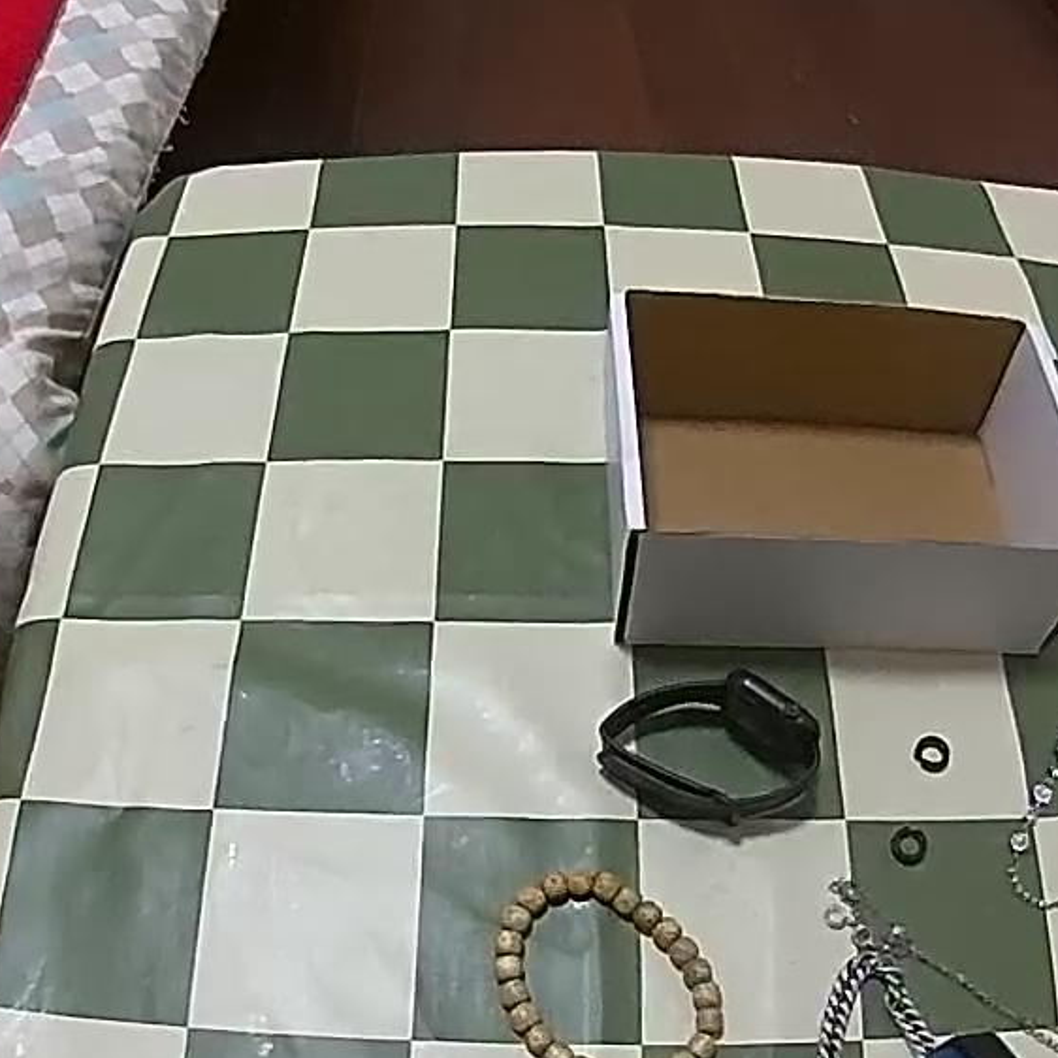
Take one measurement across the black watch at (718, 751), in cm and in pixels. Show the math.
True size: about 7.7 cm
Edge pixels: (608, 780), (820, 726)
Size in pixels = sqrt((820 - 608)^2 + (780 - 726)^2) = 219 px
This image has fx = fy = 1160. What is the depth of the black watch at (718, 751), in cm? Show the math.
Distance = focal length * true size / size in pixels = 1160 * 7.7 / 219 = 40.8 cm
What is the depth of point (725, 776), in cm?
41.1
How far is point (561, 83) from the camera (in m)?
1.363
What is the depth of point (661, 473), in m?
0.475
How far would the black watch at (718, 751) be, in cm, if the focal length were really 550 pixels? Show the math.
Distance = focal length * true size / size in pixels = 550 * 7.7 / 219 = 19.3 cm
